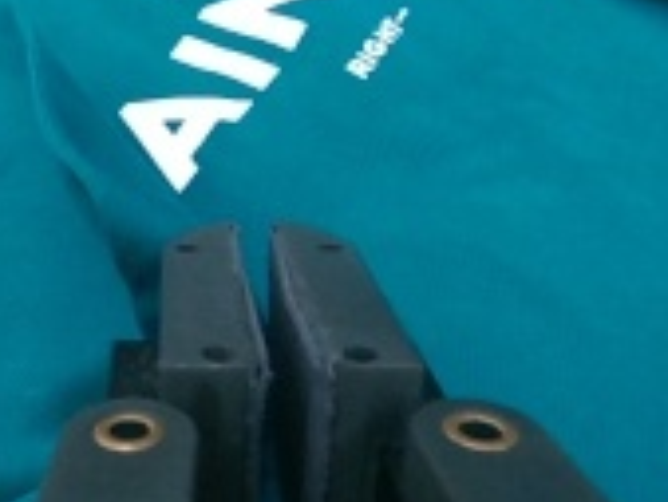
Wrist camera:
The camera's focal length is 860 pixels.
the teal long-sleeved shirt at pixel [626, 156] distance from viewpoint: 164 millimetres
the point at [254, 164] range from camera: 158 millimetres
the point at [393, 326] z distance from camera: 88 millimetres
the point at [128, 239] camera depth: 135 millimetres
